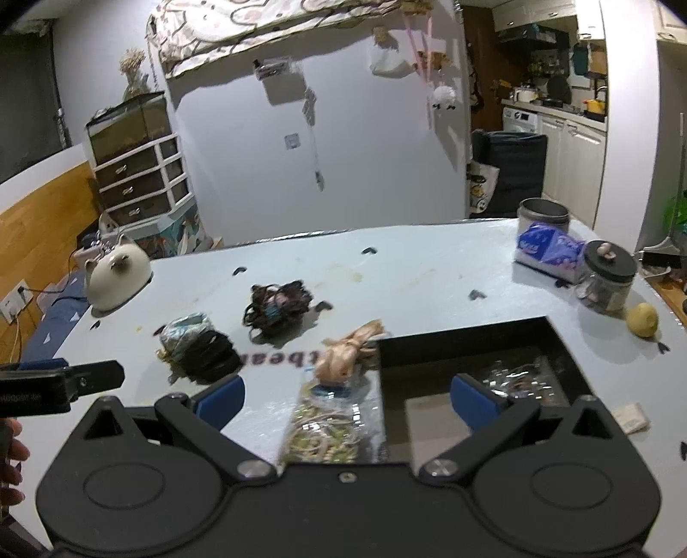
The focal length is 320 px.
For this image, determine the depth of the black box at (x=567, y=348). 26.5 cm
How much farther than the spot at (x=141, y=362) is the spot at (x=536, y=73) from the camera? 173.2 cm
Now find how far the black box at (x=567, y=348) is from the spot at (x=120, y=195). 138.3 cm
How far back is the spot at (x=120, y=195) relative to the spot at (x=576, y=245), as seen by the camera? 53.0 cm
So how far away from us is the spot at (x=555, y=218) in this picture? 50.0 cm
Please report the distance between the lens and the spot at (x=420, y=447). 28.3 cm
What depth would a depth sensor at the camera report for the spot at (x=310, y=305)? 48.8 cm
